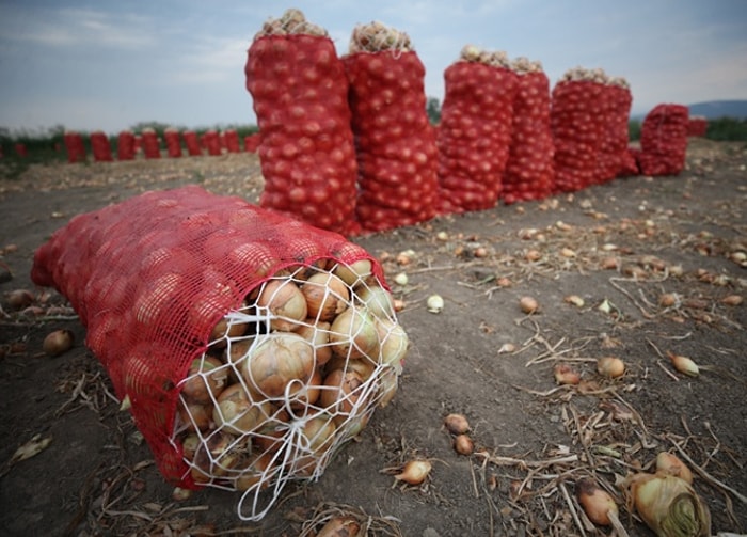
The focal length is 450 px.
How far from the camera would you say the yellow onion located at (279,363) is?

21.1 inches

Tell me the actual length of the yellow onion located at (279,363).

3.4 inches

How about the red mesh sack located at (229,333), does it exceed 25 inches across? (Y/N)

N

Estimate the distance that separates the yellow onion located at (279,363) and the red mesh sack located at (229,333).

2.9 inches

